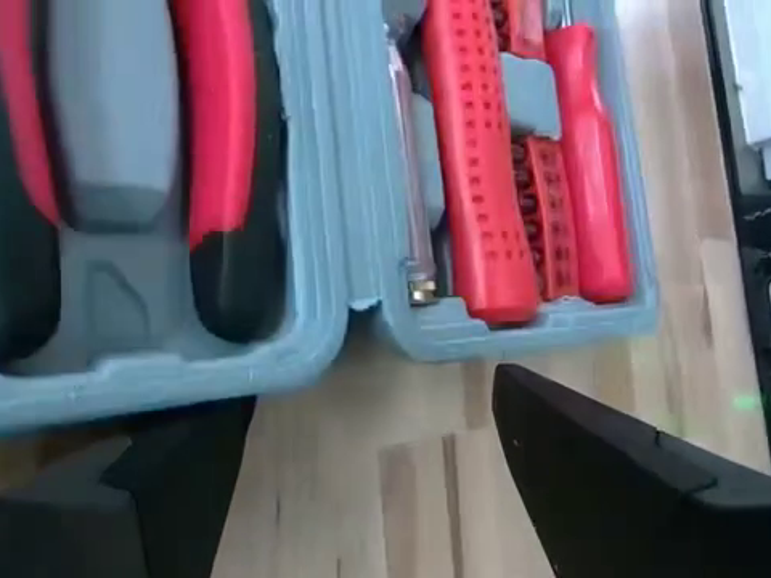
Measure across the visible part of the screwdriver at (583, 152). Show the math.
True size ≈ 1.5 cm
Edge pixels: (562, 155), (615, 148)
Apparent size = √((615 - 562)² + (155 - 148)²) = 53 px
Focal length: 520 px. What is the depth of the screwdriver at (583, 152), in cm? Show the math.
Distance from the camera = focal length × true size / apparent size = 520 × 1.5 / 53 = 14.7 cm
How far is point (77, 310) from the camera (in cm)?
7.9
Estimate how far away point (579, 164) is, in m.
0.14
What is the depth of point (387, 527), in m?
0.12
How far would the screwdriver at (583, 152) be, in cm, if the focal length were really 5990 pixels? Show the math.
Distance from the camera = focal length × true size / apparent size = 5990 × 1.5 / 53 = 169.5 cm
